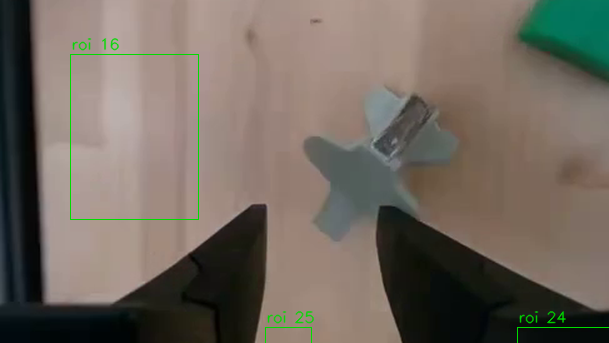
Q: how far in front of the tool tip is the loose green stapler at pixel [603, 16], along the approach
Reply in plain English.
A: Around 1.5 cm forward.
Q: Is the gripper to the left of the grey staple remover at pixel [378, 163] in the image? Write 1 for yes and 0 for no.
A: 1
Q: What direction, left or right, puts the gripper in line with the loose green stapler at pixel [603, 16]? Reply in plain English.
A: For the loose green stapler at pixel [603, 16], it's right.
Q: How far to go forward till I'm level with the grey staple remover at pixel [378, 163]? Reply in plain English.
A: Estimated 2.9 cm.
